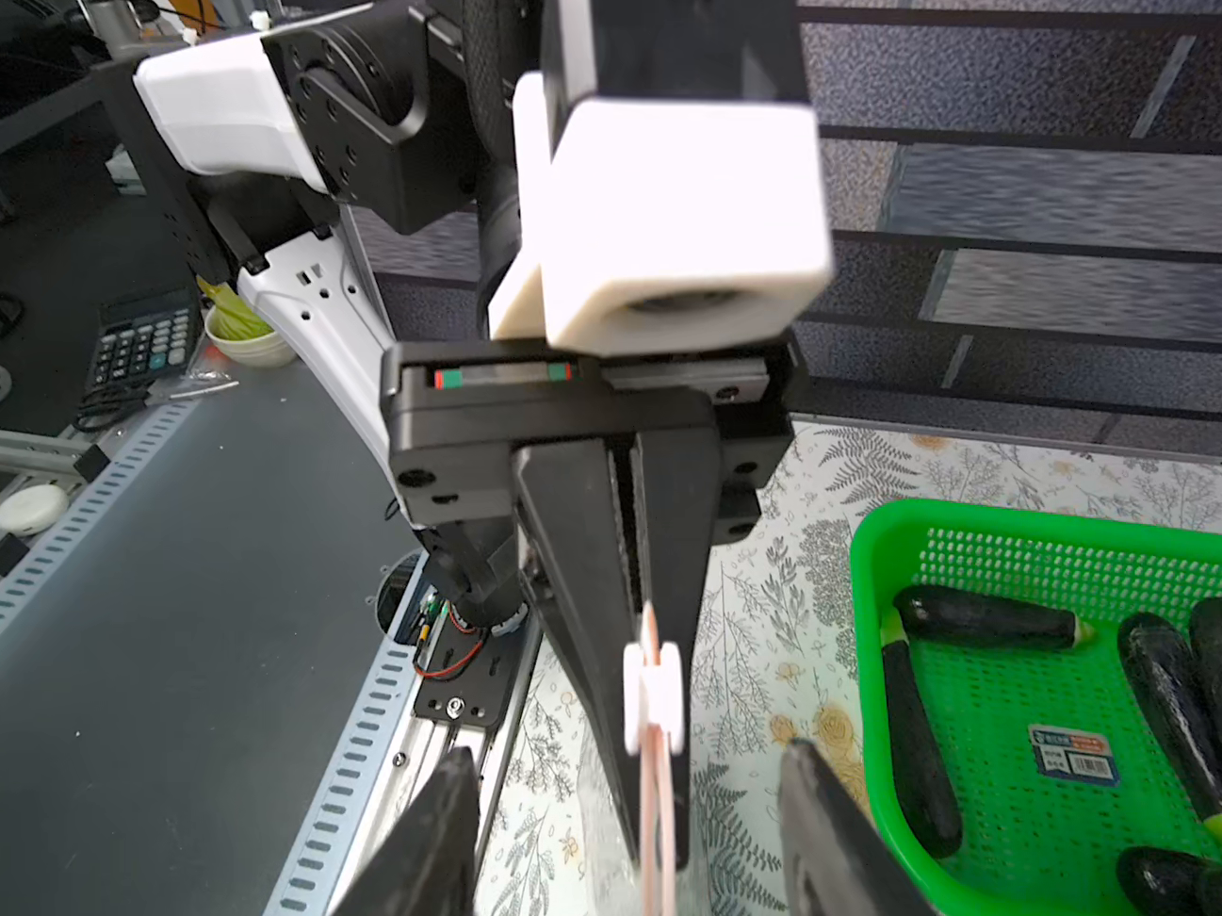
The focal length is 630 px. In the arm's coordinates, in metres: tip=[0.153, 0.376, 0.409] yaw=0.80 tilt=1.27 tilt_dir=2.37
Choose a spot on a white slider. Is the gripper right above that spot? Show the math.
White slider: at (650, 694)
Where the gripper would land: (625, 843)
Offset right in the image ≈ 0.005 m
Offset up in the image ≈ 0.021 m
Image right, in the arm's axes = (cos(yaw), sin(yaw)) = (cos(0.80), sin(0.80)) = (0.697, 0.717)
Image up, in the arm's axes = (-sin(yaw), cos(yaw)) = (-0.717, 0.697)
Move = offset right × image right + offset up × image up = 0.005 × (0.697, 0.717) + 0.021 × (-0.717, 0.697) = (-0.012, 0.018) m
Target = tip + move = (0.153, 0.376) + (-0.012, 0.018) = (0.141, 0.394) m
Length of the move = √((-0.012)² + 0.018²) = 0.022 m
Lined up (within 0.02 m)? 0.022 ≥ 0.02, so no
